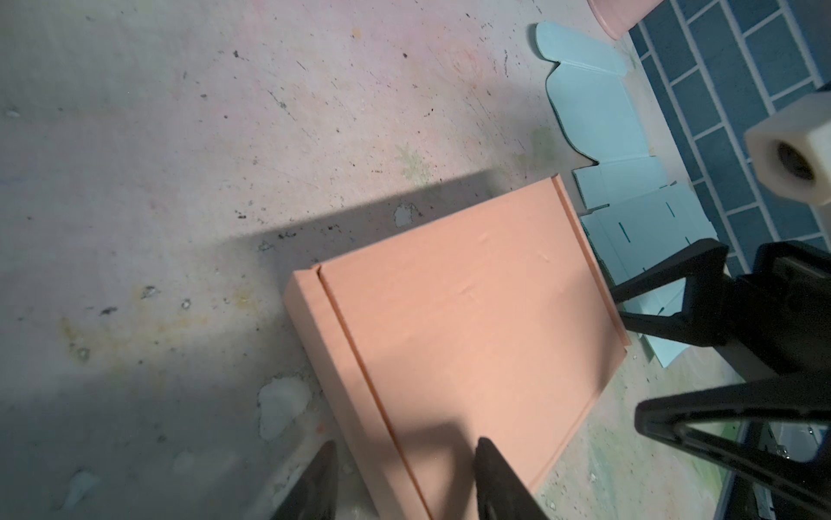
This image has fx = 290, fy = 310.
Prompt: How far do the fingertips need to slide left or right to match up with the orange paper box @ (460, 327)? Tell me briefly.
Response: Just about 2 centimetres right.

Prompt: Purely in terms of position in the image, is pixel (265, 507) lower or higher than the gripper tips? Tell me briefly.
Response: Pixel (265, 507) is lower in the image.

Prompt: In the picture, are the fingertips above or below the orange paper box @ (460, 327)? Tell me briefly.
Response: The fingertips appear below the orange paper box @ (460, 327) in the picture.

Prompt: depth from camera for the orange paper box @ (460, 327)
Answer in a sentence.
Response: The depth is 11 centimetres.

